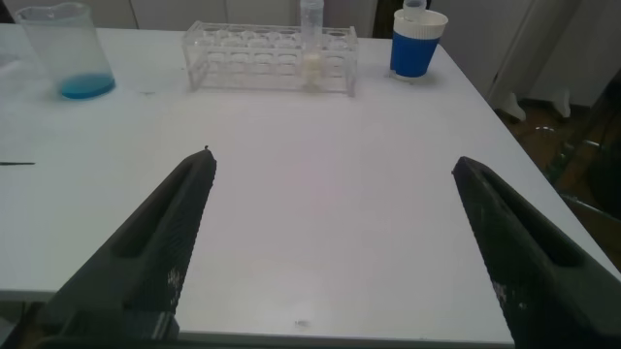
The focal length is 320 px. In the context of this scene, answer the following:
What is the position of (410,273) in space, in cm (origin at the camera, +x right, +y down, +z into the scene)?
(8.2, 7.6, 24.9)

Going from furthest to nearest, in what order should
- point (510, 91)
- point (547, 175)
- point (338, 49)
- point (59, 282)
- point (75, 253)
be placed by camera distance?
1. point (510, 91)
2. point (547, 175)
3. point (338, 49)
4. point (75, 253)
5. point (59, 282)

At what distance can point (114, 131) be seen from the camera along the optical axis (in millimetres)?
382

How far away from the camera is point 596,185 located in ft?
4.207

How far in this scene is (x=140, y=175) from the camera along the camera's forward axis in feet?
1.068

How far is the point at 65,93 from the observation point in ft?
1.402

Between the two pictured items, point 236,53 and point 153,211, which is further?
point 236,53

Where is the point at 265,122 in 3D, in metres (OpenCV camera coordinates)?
(-0.055, -0.071, 0.404)

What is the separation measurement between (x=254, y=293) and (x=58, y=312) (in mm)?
184

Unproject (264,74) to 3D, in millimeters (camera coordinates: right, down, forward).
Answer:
(-66, -156, 474)

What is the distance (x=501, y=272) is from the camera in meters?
0.091

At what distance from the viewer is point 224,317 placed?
0.221m

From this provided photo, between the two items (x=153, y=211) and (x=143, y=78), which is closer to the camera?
(x=153, y=211)

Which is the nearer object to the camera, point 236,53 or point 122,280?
point 122,280

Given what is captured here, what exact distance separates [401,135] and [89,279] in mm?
369

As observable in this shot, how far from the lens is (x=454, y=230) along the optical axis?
0.283 meters

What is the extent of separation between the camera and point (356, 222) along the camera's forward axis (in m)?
0.287

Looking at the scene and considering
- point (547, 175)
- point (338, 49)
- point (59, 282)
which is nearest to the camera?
point (59, 282)

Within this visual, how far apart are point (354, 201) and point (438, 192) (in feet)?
0.288

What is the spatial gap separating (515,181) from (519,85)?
1.683 m

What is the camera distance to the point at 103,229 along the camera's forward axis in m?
0.275

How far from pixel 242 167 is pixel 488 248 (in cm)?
27.5

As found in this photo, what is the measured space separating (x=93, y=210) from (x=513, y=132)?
179.5 centimetres
